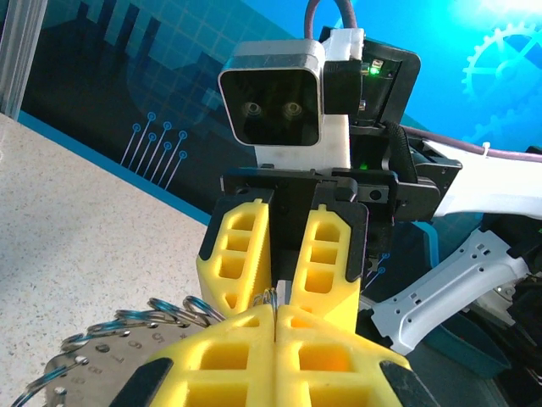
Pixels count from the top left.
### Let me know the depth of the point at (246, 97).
5.7in

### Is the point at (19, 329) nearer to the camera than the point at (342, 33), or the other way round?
the point at (342, 33)

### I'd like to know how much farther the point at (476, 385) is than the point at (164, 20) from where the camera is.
6.4in

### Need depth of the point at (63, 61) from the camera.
25.5in

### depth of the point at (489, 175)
11.6in

